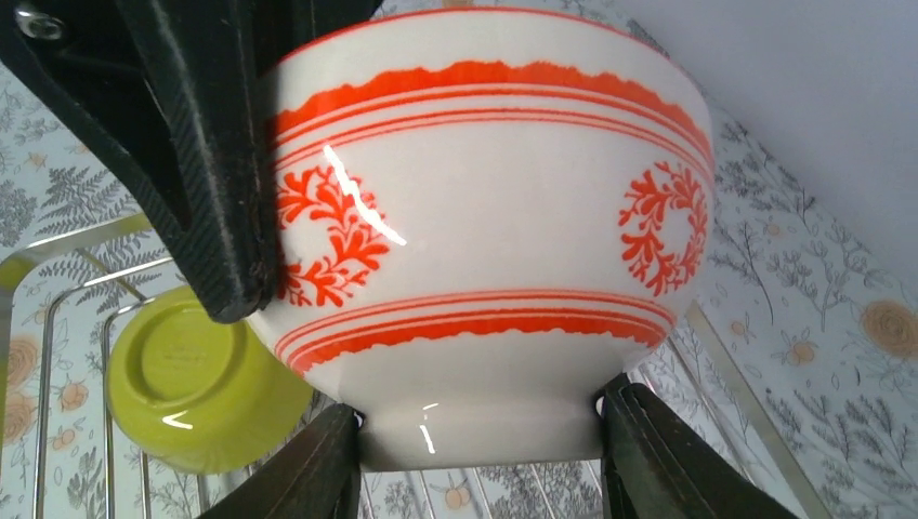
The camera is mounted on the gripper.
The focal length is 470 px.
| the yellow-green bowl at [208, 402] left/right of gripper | left |
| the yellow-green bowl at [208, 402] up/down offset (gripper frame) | 9 cm down |
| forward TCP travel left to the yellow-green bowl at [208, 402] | 10 cm |
